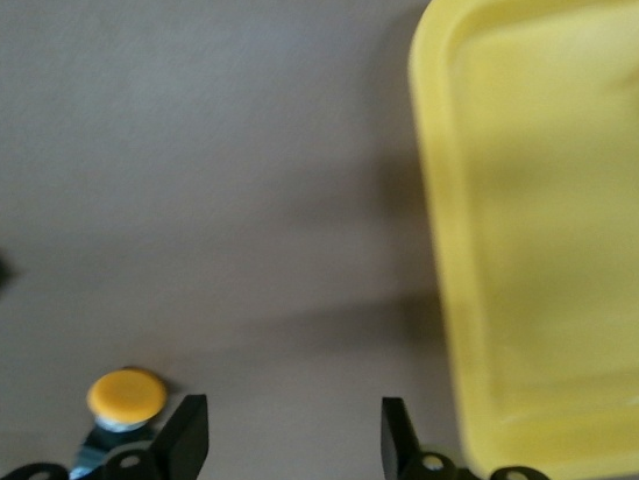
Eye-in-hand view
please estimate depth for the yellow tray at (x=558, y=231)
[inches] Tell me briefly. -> The estimated depth of the yellow tray at (x=558, y=231) from the camera is 9.3in.
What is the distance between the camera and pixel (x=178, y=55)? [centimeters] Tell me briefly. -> Pixel (x=178, y=55) lies at roughly 22.1cm from the camera.
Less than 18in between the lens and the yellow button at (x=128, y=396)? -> yes
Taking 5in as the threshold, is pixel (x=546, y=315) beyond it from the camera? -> yes
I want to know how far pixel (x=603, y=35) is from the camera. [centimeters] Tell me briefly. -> The camera is separated from pixel (x=603, y=35) by 21.1cm.
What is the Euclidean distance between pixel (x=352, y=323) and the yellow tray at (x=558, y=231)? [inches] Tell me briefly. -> Pixel (x=352, y=323) and the yellow tray at (x=558, y=231) are 4.8in apart.
